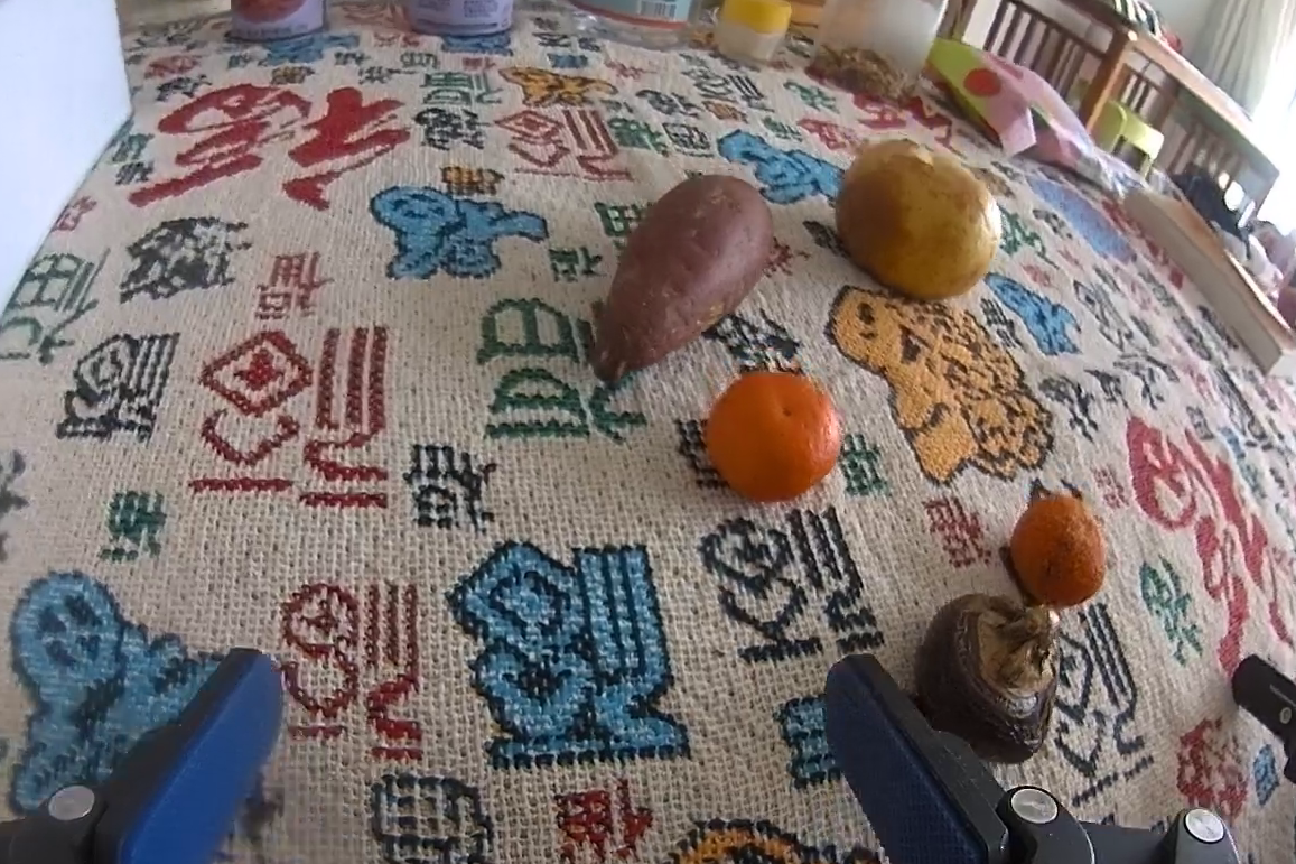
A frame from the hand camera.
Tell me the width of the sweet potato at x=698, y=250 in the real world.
The width across the sweet potato at x=698, y=250 works out to 3.3cm.
